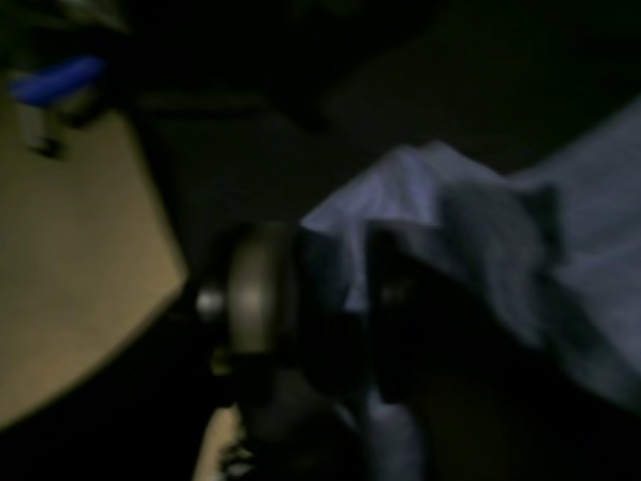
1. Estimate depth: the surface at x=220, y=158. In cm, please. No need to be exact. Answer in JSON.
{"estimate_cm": 24}
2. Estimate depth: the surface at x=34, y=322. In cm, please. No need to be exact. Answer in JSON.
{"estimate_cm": 25}
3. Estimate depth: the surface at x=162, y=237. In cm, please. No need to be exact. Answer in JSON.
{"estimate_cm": 24}
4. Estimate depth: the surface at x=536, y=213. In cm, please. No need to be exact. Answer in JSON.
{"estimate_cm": 18}
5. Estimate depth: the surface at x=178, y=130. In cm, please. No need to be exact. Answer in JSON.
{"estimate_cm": 26}
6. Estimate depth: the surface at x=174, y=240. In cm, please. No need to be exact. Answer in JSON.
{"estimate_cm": 24}
